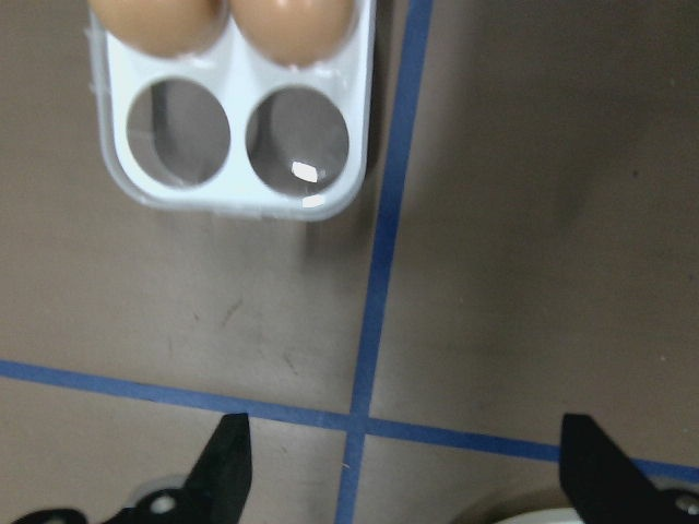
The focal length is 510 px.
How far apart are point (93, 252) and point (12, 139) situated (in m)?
0.062

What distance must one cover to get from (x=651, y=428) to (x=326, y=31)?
9.34 inches

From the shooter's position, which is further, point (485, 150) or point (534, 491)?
point (534, 491)

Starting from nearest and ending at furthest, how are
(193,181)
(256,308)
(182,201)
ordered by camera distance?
(182,201) < (193,181) < (256,308)

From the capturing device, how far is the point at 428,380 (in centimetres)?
25.0

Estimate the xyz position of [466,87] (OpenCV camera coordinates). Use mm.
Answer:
(47, -73, 212)

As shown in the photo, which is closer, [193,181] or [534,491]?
[193,181]

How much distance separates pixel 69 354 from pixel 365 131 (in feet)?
0.625

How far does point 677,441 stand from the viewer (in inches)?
9.84

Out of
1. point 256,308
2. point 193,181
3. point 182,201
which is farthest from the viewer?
point 256,308

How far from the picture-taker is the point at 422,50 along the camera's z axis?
20.9cm

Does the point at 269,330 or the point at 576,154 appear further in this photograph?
the point at 269,330

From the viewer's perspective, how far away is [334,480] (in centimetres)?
26.9

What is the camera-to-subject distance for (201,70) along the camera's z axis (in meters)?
0.190

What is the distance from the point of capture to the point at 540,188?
22.1 centimetres

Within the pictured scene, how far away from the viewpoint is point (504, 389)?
248 mm

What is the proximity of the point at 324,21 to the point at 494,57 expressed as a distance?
0.084m

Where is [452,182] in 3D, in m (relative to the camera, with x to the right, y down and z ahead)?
(0.044, -0.035, 0.223)

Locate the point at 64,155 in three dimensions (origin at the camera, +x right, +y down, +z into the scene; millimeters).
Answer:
(-132, -49, 231)

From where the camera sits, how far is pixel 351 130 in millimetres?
190

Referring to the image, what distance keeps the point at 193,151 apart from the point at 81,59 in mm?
63

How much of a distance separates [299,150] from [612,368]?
179mm

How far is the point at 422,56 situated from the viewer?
8.26 inches
